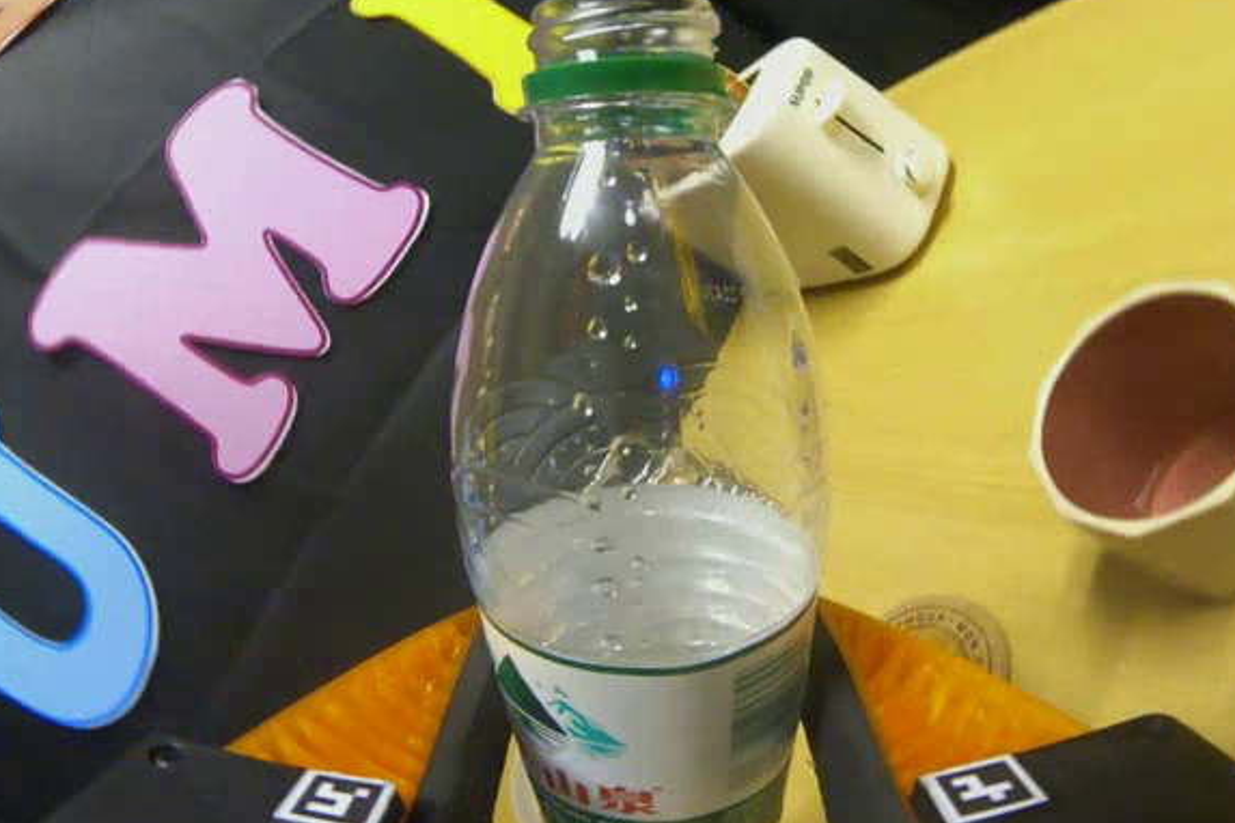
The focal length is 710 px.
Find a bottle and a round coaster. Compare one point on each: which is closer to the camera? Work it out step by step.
Bottle: at (636, 427), depth: about 9.0 cm
Round coaster: at (945, 621), depth: about 26.8 cm
Comparison: 9.0 < 26.8
Closer: bottle
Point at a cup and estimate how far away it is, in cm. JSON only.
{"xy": [1184, 453], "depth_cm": 19.7}
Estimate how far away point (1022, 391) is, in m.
0.333
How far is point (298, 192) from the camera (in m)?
0.625
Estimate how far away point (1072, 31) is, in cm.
49.3
